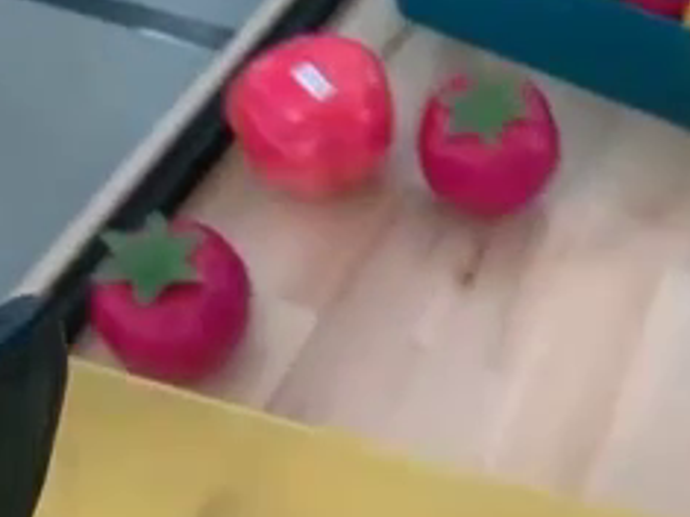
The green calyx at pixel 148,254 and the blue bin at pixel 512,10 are 246 mm apart.
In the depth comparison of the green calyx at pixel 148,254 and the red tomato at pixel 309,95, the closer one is the green calyx.
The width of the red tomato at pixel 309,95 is 76 mm.
